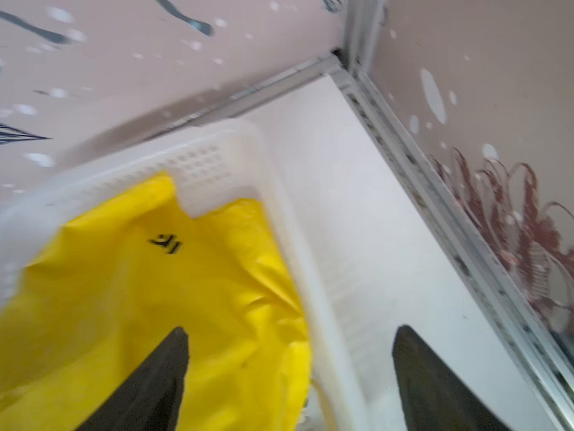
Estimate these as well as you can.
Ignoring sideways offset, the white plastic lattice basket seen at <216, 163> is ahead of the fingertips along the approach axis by 202 millimeters.
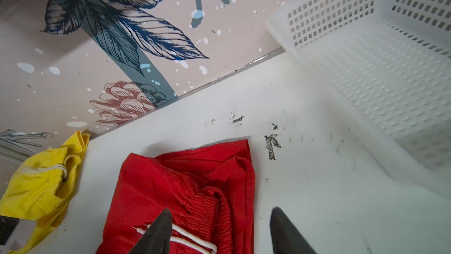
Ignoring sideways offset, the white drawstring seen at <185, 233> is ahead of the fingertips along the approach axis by 76 millimeters.
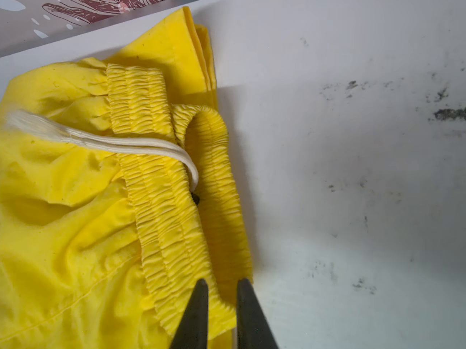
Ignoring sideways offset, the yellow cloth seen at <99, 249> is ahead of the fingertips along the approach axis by 67 millimeters.
